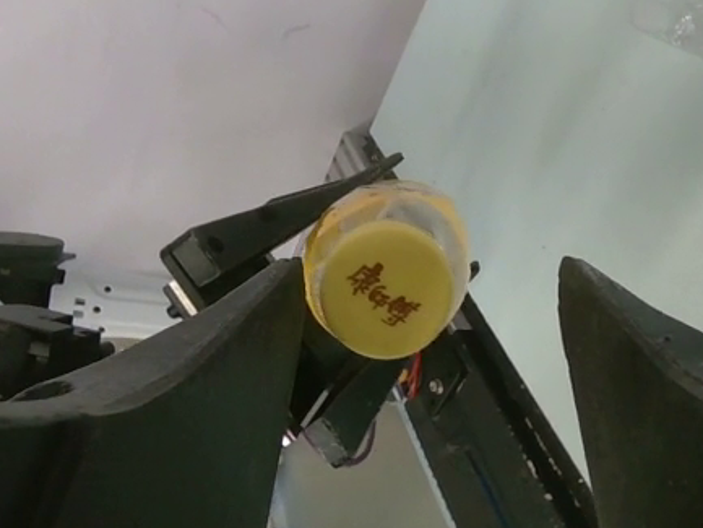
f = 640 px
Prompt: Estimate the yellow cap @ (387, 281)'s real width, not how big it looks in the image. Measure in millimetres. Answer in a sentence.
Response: To grasp the yellow cap @ (387, 281), the gripper must open about 30 mm.

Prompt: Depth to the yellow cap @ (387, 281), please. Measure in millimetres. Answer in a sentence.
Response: The yellow cap @ (387, 281) lies at roughly 140 mm from the camera.

